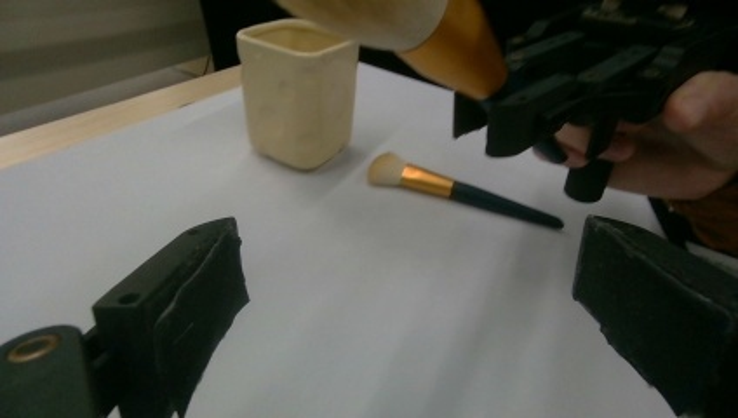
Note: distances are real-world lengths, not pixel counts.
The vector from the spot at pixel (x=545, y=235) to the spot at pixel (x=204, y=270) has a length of 30.0 centimetres.
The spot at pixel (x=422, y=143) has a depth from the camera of 41.3 centimetres.
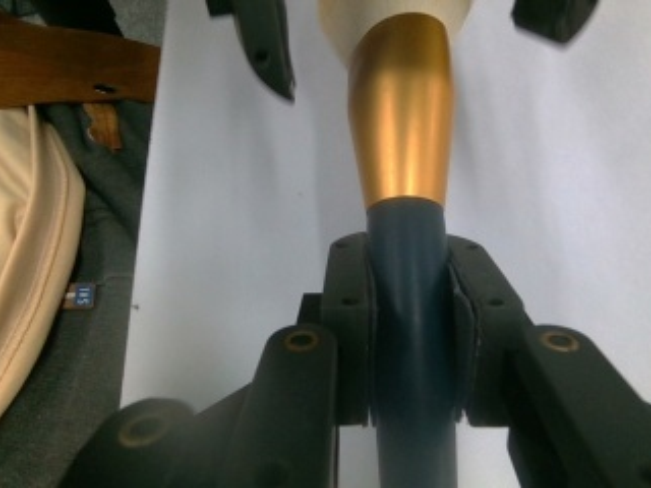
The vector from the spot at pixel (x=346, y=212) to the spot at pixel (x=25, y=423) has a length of 18.5 centimetres.
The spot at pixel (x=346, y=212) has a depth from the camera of 17.2 centimetres.
